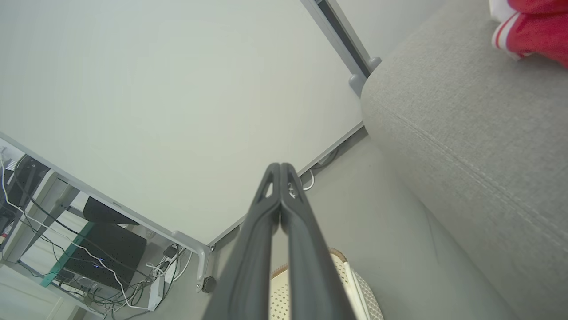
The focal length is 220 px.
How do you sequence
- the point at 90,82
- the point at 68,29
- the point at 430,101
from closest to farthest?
the point at 430,101 → the point at 68,29 → the point at 90,82

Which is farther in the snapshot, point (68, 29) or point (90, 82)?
point (90, 82)

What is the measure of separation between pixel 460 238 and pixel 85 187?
1093mm

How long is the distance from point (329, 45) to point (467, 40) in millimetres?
443

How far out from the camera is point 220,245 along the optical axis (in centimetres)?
108.5

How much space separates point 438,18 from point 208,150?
0.704 meters

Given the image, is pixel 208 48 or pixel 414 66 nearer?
pixel 414 66

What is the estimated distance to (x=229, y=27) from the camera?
59.3 cm

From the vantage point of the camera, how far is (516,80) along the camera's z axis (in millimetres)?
186

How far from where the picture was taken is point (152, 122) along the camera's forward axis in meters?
0.700

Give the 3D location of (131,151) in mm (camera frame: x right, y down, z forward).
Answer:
(-523, -23, 740)

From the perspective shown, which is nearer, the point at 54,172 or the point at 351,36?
the point at 351,36

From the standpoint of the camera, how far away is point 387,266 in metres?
0.509

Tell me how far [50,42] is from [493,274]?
3.361 ft

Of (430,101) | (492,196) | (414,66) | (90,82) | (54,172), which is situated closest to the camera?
(492,196)

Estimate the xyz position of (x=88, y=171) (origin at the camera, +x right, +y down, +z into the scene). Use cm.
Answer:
(-69.7, 4.6, 75.8)

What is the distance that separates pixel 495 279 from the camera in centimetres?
22.1

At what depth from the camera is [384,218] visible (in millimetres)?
589

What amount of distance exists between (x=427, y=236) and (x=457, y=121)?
0.377m

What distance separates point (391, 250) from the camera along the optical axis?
52.5 centimetres

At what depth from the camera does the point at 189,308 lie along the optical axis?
0.933m

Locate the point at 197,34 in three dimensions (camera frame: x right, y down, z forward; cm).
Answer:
(-23.4, -34.3, 59.2)

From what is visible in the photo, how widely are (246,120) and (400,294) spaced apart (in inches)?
24.70
